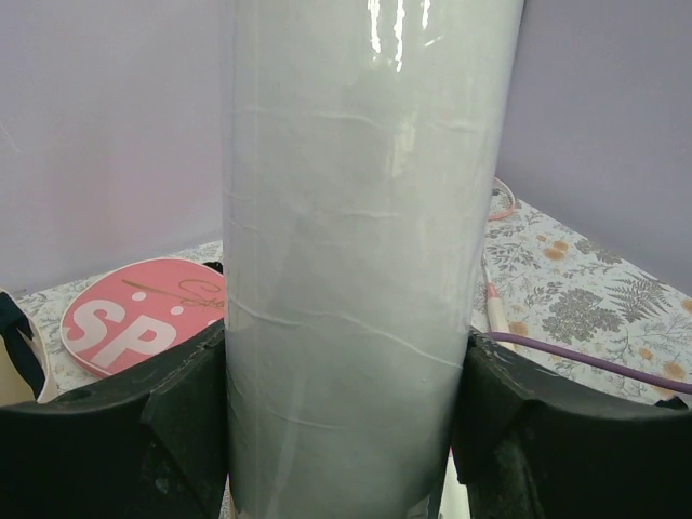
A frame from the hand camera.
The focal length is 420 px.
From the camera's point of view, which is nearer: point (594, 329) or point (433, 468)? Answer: Point (433, 468)
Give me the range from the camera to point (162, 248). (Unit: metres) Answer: 0.787 m
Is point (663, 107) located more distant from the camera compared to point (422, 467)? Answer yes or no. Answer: Yes
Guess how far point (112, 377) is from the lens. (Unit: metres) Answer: 0.084 m
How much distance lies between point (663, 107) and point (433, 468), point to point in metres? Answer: 0.899 m
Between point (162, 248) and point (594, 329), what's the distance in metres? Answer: 0.763 m
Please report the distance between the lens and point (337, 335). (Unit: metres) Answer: 0.082 m
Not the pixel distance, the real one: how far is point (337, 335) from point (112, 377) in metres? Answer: 0.046 m
